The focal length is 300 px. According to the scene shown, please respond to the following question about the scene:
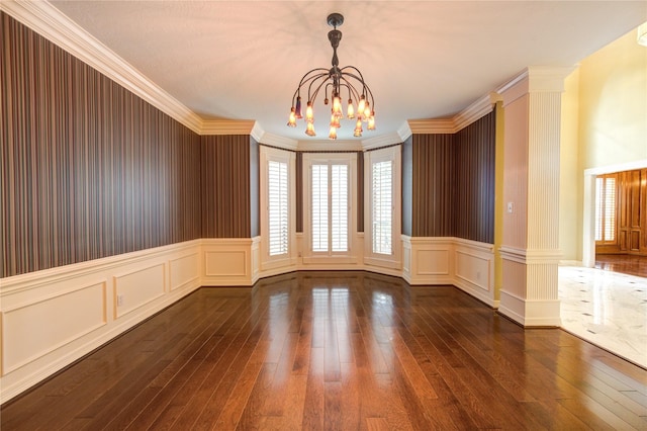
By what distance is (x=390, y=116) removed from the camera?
4797 millimetres

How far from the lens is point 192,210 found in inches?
191

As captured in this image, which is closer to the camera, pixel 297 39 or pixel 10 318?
pixel 10 318

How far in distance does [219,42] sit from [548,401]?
3710 millimetres

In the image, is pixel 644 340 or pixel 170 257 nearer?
pixel 644 340

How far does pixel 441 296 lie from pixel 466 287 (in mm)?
523

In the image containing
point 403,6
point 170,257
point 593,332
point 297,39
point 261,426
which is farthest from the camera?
point 170,257

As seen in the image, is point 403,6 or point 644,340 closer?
point 403,6

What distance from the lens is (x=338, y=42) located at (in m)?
2.42

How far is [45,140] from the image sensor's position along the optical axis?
7.58 feet

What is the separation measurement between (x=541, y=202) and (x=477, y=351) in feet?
5.88

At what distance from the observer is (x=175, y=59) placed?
9.77ft

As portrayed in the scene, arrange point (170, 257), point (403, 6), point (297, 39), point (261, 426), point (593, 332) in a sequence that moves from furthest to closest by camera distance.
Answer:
point (170, 257), point (593, 332), point (297, 39), point (403, 6), point (261, 426)

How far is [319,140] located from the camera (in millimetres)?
6242

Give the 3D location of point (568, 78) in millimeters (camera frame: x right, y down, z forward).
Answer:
(6028, -3368, 7484)

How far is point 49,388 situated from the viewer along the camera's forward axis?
7.18 ft

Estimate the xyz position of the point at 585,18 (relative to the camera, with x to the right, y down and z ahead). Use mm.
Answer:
(2050, -1537, 2379)

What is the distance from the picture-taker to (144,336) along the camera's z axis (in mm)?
3100

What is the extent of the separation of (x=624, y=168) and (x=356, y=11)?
24.3 ft

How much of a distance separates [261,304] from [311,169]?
317 cm

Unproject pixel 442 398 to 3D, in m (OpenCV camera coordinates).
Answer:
(0.80, 1.23, 2.06)

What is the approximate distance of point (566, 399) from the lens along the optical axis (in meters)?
2.05

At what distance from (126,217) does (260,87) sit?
208 centimetres
